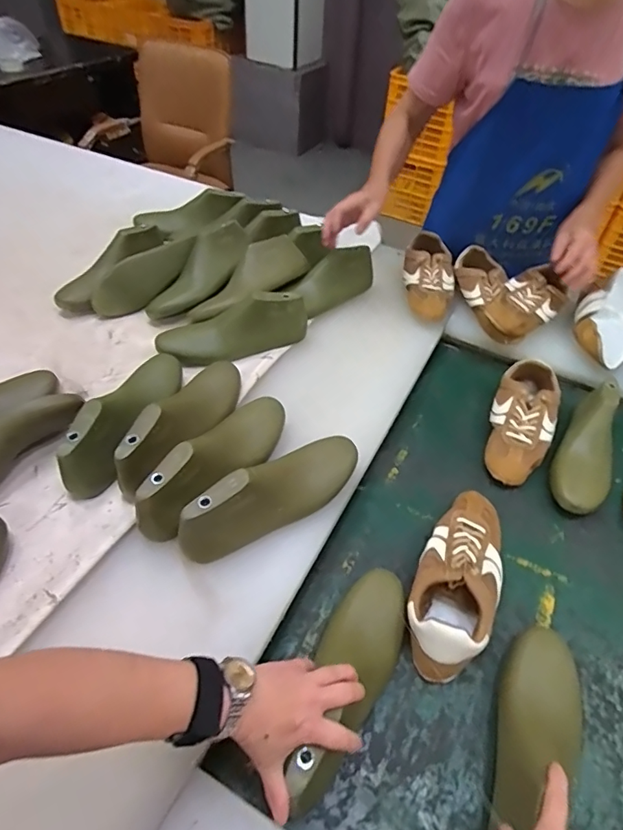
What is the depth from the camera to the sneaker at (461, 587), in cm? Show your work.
Edges: (480, 494), (431, 682)
True span parallel to the image plane: about 25.8 cm
Span in the image = sqrt((480 - 431)^2 + (682 - 494)^2) = 194 px
Focal length: about 480 px
Distance = focal length * true span / span in the image = 480 * 25.8 / 194 = 63.8 cm
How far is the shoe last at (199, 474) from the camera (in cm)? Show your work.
Edges: (137, 524), (280, 403)
True span parallel to the image plane: about 26.5 cm
Span in the image = sqrt((280 - 137)^2 + (524 - 403)^2) = 187 px
Distance = focal length * true span / span in the image = 480 * 26.5 / 187 = 68.0 cm
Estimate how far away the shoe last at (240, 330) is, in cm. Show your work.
Edges: (156, 350), (305, 307)
True span parallel to the image plane: about 28.0 cm
Span in the image = sqrt((305 - 156)^2 + (350 - 307)^2) = 155 px
Distance = focal length * true span / span in the image = 480 * 28.0 / 155 = 86.7 cm
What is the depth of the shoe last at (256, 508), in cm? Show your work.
Edges: (178, 539), (357, 452)
True span parallel to the image plane: about 26.4 cm
Span in the image = sqrt((357 - 178)^2 + (539 - 452)^2) = 199 px
Distance = focal length * true span / span in the image = 480 * 26.4 / 199 = 63.7 cm
